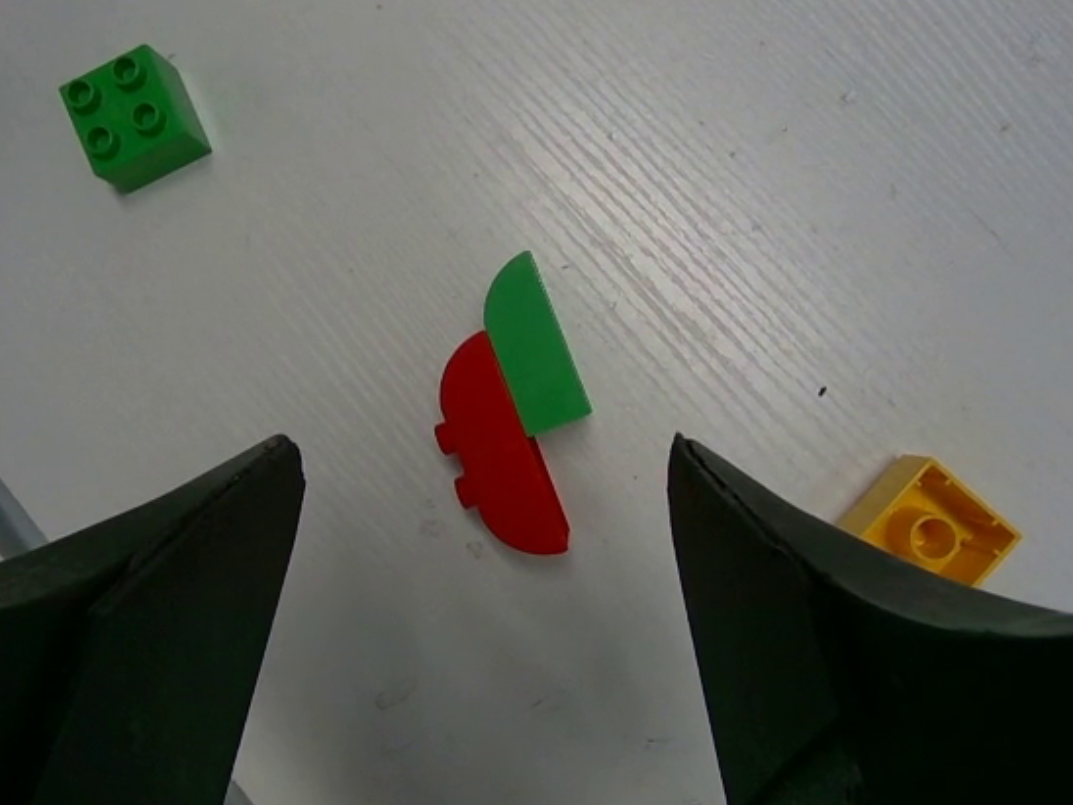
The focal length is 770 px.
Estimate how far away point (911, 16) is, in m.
0.23
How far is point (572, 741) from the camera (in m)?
0.23
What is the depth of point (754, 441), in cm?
23.1
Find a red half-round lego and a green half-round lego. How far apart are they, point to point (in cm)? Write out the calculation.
Red half-round lego: at (504, 484), depth ≈ 20.6 cm
Green half-round lego: at (521, 324), depth ≈ 20.7 cm
Offset across the image ≈ 4.3 cm
Depth offset = 20.7 − 20.6 = 0.1 cm
Straight-line distance = √(offset across the image² + depth offset²) = √(4.3² + 0.1²) = 4.3 cm
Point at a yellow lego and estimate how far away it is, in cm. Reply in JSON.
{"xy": [921, 516], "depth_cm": 20.6}
